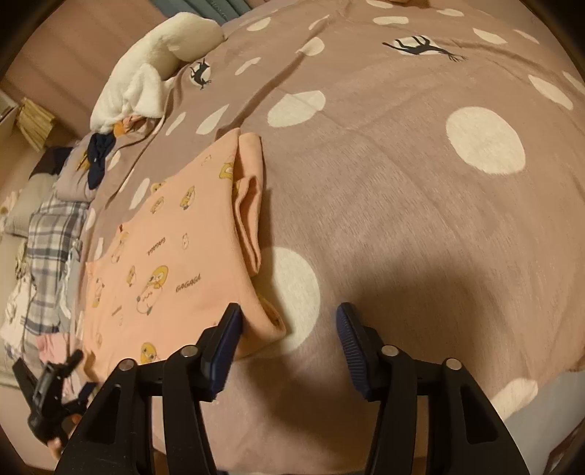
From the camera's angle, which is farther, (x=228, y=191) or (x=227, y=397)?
(x=228, y=191)

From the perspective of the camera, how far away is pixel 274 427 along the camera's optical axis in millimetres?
96

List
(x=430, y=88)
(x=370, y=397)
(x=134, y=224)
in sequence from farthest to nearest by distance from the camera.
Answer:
(x=134, y=224), (x=430, y=88), (x=370, y=397)

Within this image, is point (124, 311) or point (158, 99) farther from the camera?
point (158, 99)

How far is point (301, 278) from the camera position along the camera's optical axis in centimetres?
12.2

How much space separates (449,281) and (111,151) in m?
0.796

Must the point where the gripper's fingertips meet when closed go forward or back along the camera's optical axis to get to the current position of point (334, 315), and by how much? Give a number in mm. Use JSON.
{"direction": "back", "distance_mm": 22}

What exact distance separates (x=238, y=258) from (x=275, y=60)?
352 mm

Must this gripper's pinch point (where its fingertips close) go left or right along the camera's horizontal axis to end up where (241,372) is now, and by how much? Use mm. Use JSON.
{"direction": "left", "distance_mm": 31}

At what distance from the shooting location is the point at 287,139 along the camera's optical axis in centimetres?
17.2

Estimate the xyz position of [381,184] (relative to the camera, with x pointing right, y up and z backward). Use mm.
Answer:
(52, 39, -120)

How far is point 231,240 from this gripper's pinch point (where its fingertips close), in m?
0.057

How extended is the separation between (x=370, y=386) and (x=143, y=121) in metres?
0.708

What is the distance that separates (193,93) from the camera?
0.405 m

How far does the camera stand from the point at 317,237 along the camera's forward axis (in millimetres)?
127

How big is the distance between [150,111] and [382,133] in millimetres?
570

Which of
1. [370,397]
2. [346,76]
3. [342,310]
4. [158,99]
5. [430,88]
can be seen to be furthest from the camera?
[158,99]

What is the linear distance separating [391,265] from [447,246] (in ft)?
0.103

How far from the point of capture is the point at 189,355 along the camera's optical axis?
0.072m

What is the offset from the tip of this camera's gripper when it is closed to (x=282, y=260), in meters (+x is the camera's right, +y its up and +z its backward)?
(-0.007, 0.031, -0.001)

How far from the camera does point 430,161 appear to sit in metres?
0.110

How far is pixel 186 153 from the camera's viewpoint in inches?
10.37

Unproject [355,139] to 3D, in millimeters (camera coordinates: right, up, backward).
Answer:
(45, 78, -140)

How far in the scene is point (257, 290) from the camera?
0.430 ft

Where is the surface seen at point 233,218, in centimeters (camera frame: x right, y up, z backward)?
(-3.7, 2.0, -13.8)

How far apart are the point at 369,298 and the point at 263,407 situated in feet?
0.275

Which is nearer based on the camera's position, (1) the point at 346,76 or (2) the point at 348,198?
(2) the point at 348,198
